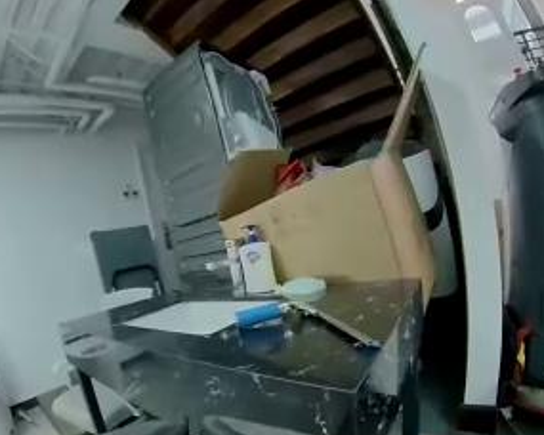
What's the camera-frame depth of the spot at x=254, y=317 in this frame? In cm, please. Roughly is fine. 48 centimeters.
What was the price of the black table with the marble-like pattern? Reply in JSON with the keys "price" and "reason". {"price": null, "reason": "The photo can't show what the table cost."}
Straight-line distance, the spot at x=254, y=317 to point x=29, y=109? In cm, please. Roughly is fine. 277 centimeters.
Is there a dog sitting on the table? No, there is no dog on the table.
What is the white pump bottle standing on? The dark marble-patterned table
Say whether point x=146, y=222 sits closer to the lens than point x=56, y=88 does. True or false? False.
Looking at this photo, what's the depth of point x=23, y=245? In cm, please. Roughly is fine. 189 centimeters.
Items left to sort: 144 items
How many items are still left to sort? There are 144 items left to sort.
